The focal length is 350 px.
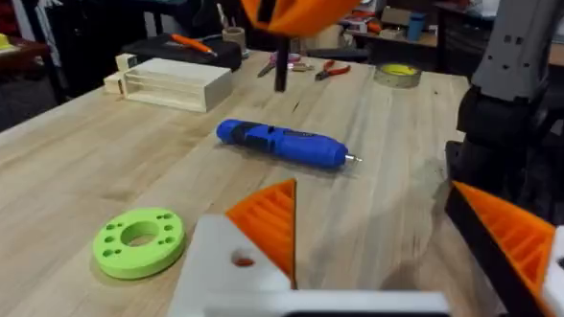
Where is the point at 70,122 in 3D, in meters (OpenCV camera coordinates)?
(-0.368, -0.063, 0.616)

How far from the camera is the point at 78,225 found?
0.399 m

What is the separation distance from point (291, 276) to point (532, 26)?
370 millimetres

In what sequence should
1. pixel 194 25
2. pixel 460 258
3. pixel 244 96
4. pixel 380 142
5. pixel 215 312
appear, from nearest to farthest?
pixel 215 312 → pixel 460 258 → pixel 380 142 → pixel 244 96 → pixel 194 25

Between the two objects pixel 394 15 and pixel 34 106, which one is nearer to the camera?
pixel 394 15

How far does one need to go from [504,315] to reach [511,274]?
205mm

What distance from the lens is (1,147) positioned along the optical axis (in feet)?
1.761

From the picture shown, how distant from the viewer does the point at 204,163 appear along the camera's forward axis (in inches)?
20.16

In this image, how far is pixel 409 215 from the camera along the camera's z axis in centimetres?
42.6

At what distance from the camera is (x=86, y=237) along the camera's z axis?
0.383 m

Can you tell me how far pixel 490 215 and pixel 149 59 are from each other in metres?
0.762

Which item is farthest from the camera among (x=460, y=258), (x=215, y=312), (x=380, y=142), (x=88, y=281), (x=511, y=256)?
(x=380, y=142)

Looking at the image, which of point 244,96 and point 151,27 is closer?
point 244,96

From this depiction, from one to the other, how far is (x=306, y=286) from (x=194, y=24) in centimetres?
149.0

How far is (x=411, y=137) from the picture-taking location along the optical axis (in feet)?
1.955

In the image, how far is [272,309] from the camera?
111 mm

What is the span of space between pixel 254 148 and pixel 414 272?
29.3cm

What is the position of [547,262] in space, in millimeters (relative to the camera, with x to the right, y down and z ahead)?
(111, 44, 143)

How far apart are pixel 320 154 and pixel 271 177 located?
0.075m

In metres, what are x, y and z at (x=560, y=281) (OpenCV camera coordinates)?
(0.107, 0.047, 0.131)

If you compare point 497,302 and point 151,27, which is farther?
point 151,27

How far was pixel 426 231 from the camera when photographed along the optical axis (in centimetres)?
40.2

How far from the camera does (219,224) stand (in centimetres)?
15.4
